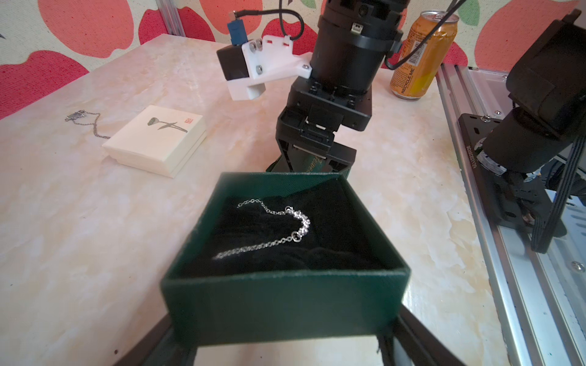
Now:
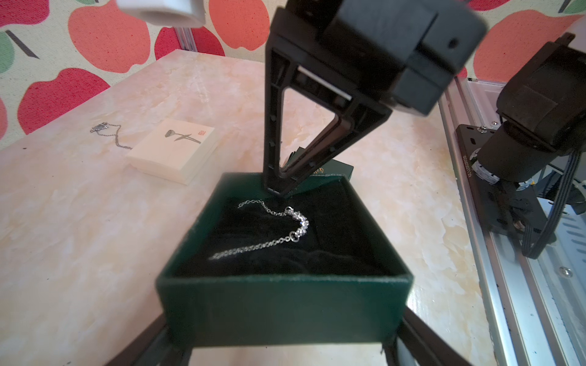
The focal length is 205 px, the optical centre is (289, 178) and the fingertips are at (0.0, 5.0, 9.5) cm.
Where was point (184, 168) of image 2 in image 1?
[169, 159]
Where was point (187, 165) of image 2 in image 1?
[172, 156]
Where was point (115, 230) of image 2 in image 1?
[91, 228]
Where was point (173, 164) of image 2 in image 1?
[157, 155]
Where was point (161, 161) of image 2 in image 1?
[143, 151]
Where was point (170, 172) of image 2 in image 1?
[154, 164]
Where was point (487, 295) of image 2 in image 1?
[498, 293]
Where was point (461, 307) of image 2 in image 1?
[472, 307]
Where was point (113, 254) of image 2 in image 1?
[88, 255]
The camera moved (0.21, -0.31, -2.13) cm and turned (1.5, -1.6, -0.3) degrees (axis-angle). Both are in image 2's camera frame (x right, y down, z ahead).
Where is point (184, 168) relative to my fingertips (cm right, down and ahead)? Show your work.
In image 1: (169, 159)
Lens distortion: small
Corrected for the turn = (169, 159) rotated by (-1.5, 1.6, 0.3) degrees = (177, 164)
Disparity in x = 177 - 184 = -7 px, too small to triangulate
Estimated depth ≈ 27.5 cm
Right of the camera = (x - centre x) * depth / focal length = (184 - 289) * 27.5 / 205 = -14.1 cm
Down from the camera = (y - centre y) * depth / focal length = (168 - 178) * 27.5 / 205 = -1.3 cm
From the fingertips = (right, down, depth) - fingertips = (-14.1, -1.3, 27.5) - (0.0, 5.0, 9.5) = (-14.1, -6.3, 18.0) cm
Between the fingers? no
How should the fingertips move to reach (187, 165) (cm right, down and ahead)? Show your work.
In image 1: (172, 156)
Lens distortion: small
Corrected for the turn = (172, 156) rotated by (-1.5, 1.6, 0.3) degrees = (180, 161)
Disparity in x = 180 - 187 = -7 px, too small to triangulate
Estimated depth ≈ 27.9 cm
Right of the camera ≈ -13.9 cm
Down from the camera ≈ -1.6 cm
From the fingertips = (right, down, depth) - fingertips = (-13.9, -1.6, 27.9) - (0.0, 5.0, 9.5) = (-13.9, -6.6, 18.4) cm
Between the fingers? no
